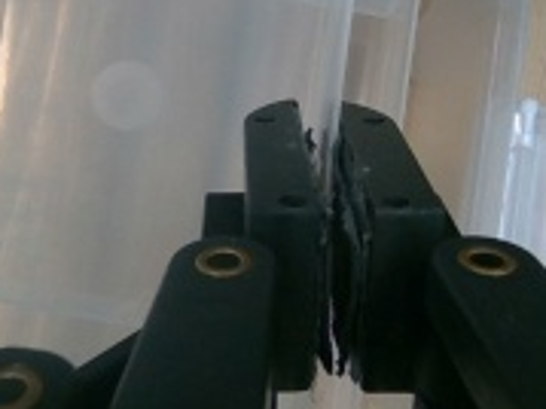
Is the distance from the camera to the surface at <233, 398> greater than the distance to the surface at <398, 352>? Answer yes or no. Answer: No
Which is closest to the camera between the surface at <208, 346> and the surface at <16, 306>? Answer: The surface at <208, 346>
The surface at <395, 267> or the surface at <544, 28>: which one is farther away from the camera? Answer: The surface at <544, 28>
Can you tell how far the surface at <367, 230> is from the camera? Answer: 84 mm
